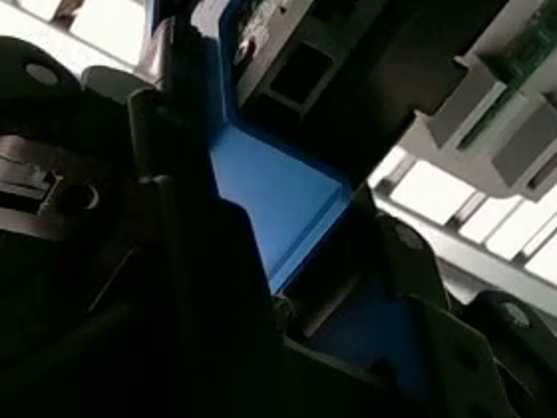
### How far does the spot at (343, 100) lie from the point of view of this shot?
5.0 inches

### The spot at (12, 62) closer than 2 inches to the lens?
no

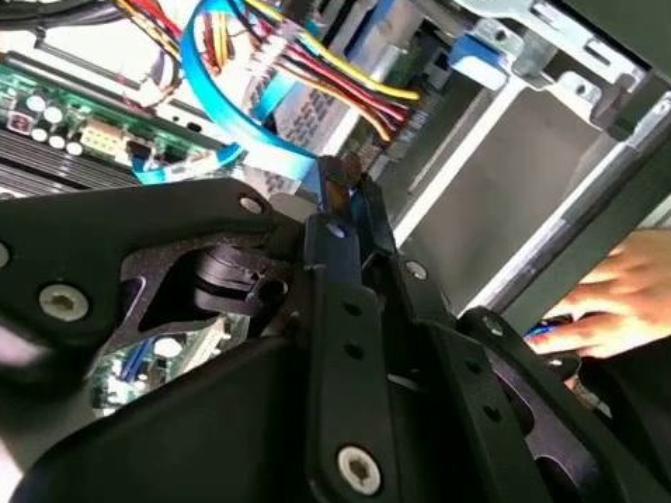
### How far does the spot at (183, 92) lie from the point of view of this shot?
11.9 inches

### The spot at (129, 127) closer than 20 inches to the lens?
yes

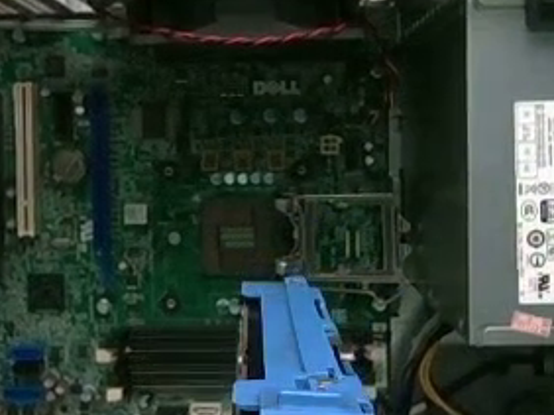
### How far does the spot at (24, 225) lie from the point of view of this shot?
16.8 inches

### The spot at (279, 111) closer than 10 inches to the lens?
no

